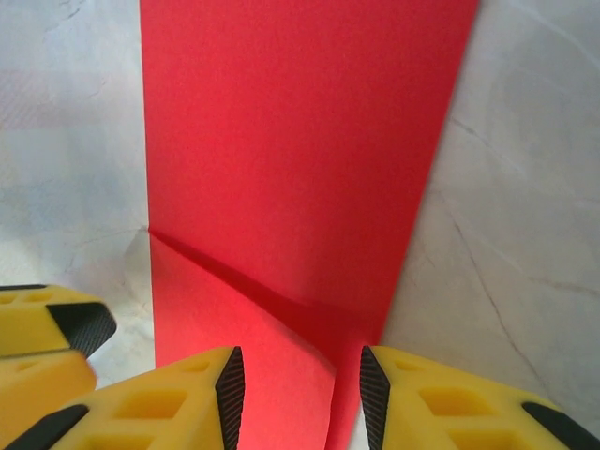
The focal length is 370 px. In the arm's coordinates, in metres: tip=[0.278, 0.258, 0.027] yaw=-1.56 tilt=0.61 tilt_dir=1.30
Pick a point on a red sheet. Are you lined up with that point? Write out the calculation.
Red sheet: at (294, 112)
Going straight down, the gripper lands at: (331, 335)
Error right in the image ~ -0.009 m
Error up in the image ~ 0.061 m
Image right, in the arm's axes = (cos(yaw), sin(yaw)) = (cos(-1.56), sin(-1.56)) = (0.011, -1.000)
Image up, in the arm's axes = (-sin(yaw), cos(yaw)) = (1.000, 0.011)
Move = error right * image right + error up * image up = -0.009 * (0.011, -1.000) + 0.061 * (1.000, 0.011) = (0.061, 0.010) m
New position = tip + move = (0.278, 0.258) + (0.061, 0.010) = (0.339, 0.268) m
Distance to move = sqrt(0.061**2 + 0.010**2) = 0.062 m
Lined up (within 0.02 m)? 0.062 >= 0.02, so no
